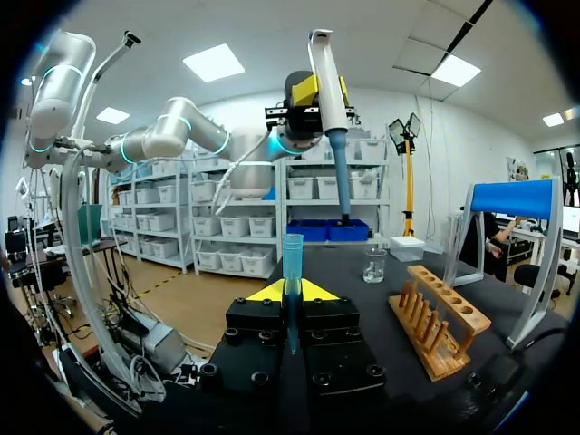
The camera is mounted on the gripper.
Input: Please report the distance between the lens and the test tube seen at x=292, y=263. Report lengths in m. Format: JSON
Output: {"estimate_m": 0.10}
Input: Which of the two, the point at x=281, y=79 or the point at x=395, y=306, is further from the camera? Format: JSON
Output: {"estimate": "point at x=281, y=79"}
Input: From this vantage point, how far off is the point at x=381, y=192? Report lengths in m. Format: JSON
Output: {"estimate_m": 2.20}
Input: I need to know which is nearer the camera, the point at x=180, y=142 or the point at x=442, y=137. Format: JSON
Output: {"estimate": "point at x=180, y=142"}
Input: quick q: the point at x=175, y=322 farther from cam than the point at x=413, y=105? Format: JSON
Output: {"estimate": false}
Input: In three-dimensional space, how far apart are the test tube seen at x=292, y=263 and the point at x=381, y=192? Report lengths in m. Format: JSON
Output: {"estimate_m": 2.37}
